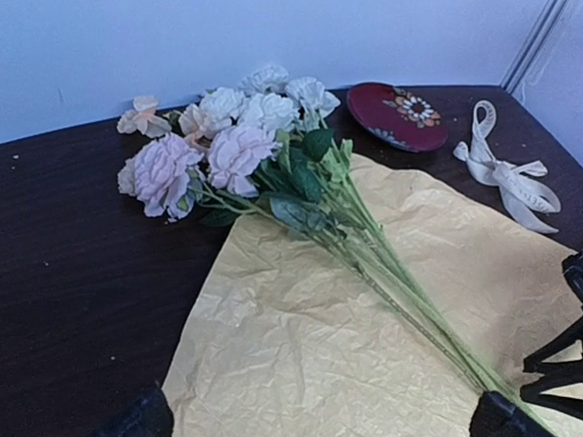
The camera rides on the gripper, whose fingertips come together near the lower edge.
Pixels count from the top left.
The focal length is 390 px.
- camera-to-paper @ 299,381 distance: 282 mm
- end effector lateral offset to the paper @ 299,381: left: 17 mm
